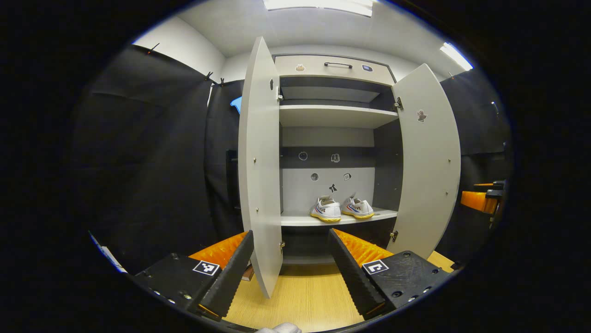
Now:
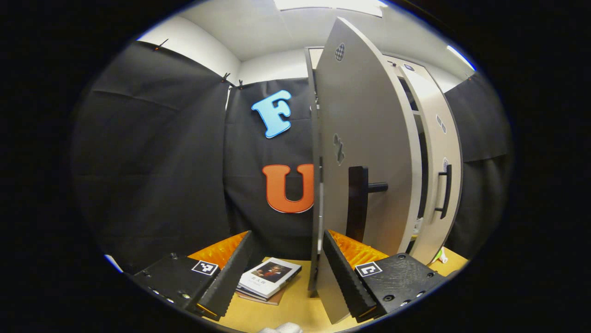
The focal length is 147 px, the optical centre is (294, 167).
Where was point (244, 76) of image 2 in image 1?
[227, 73]
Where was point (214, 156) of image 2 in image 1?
[197, 147]
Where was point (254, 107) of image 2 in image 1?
[232, 103]
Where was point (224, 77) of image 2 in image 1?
[207, 76]
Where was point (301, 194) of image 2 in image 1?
hidden
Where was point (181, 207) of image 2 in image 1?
[169, 192]
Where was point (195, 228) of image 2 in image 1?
[181, 211]
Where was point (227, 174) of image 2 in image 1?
[208, 163]
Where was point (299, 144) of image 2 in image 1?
hidden
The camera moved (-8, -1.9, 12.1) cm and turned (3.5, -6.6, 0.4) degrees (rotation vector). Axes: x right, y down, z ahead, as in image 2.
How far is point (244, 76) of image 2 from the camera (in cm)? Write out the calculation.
In image 1: (227, 73)
Lens distortion: too large to triangulate
Depth ≈ 136.4 cm
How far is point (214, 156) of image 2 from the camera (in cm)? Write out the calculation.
In image 1: (197, 147)
Lens distortion: too large to triangulate
Depth ≈ 76.0 cm
